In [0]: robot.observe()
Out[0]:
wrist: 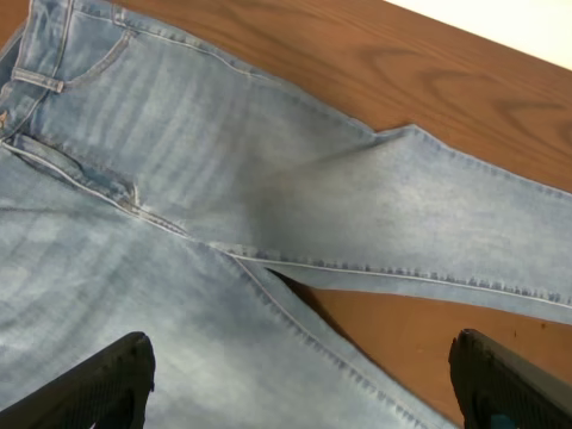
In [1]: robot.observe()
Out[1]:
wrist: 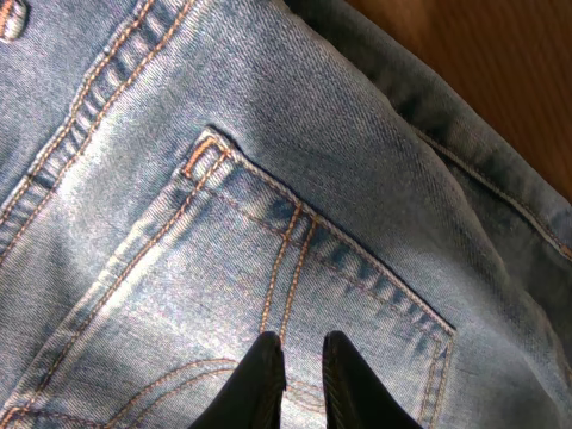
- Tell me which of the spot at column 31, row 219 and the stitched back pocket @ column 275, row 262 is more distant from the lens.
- The spot at column 31, row 219
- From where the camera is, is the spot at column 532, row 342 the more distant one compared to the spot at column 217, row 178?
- Yes
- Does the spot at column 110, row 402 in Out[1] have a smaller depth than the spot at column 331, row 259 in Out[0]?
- Yes
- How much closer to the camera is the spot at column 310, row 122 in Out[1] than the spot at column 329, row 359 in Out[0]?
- 29.8 centimetres
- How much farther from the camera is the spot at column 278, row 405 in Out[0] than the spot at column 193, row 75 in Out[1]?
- 28.2 centimetres
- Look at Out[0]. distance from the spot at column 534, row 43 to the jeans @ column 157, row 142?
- About 50.5 centimetres
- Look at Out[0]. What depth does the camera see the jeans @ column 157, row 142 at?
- About 43.1 centimetres
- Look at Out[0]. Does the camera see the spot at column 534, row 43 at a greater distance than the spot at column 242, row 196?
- Yes
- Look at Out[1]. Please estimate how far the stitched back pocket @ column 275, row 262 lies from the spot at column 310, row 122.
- About 4.4 centimetres
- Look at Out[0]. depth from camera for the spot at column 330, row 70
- About 48.2 centimetres
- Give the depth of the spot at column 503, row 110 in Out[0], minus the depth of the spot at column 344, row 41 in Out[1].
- 37.4 centimetres
